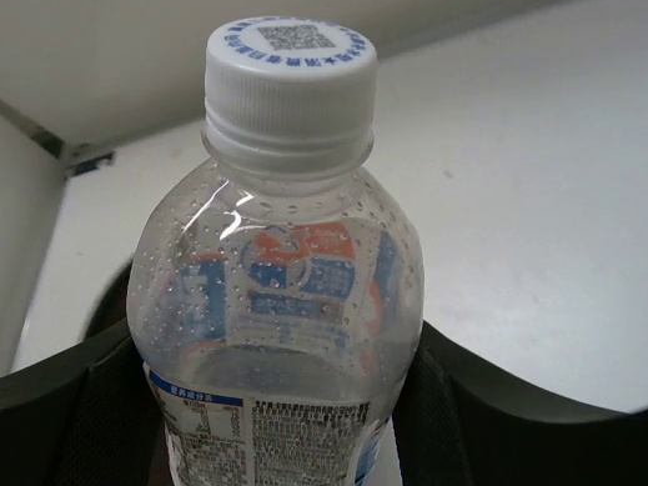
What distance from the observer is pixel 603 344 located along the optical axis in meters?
0.46

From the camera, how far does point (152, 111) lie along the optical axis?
877mm

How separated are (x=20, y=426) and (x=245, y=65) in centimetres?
6.6

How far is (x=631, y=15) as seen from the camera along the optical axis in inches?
23.36

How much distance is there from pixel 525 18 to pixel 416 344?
0.68 m

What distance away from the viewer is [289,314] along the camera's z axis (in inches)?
3.72

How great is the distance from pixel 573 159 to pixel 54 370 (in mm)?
569

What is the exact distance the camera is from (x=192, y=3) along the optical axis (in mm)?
682

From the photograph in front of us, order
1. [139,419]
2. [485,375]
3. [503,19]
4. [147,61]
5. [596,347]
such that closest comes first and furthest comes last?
[485,375]
[139,419]
[596,347]
[503,19]
[147,61]

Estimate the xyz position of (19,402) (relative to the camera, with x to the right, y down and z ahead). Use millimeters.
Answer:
(-45, 23, 68)

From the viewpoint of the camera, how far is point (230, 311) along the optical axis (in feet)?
0.31

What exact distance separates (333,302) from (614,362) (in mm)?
445

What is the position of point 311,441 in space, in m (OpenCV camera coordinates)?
(-0.003, 0.042, 0.103)

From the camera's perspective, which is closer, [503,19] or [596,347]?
[596,347]

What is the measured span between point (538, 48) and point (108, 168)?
72.3cm

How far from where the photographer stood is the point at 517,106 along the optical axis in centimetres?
60.0

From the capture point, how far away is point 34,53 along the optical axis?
0.76m

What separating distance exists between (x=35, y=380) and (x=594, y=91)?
0.64m

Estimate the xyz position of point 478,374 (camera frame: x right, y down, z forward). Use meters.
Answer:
(0.028, 0.024, 0.089)

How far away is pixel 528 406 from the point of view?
71mm

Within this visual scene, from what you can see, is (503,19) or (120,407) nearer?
(120,407)

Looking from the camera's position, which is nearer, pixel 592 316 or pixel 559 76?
pixel 592 316

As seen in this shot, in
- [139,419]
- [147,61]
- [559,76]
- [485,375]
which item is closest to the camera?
[485,375]
